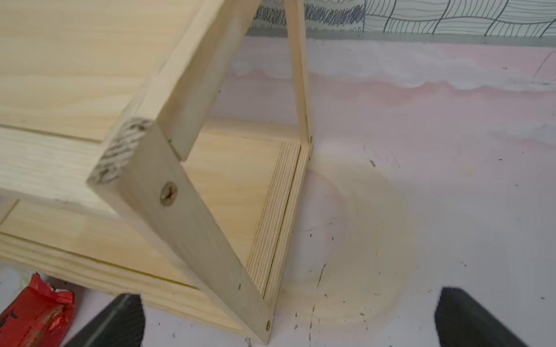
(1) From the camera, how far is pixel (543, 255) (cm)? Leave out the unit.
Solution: 27.1
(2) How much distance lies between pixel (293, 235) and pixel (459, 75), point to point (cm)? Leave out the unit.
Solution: 27.0
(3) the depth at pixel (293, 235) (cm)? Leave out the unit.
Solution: 30.9
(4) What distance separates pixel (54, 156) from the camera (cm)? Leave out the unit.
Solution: 11.1
